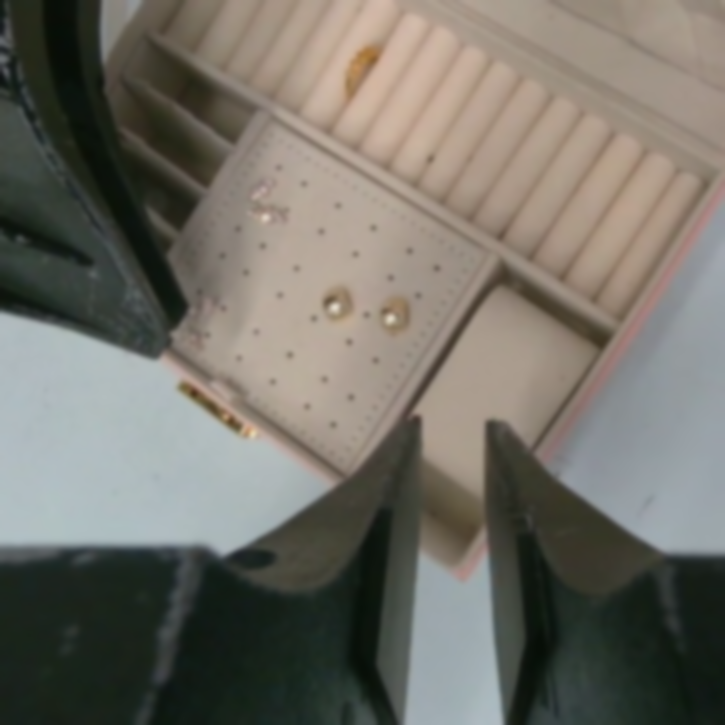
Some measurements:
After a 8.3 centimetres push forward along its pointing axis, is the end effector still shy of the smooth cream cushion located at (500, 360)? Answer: no
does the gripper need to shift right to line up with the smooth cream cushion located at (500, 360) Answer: yes
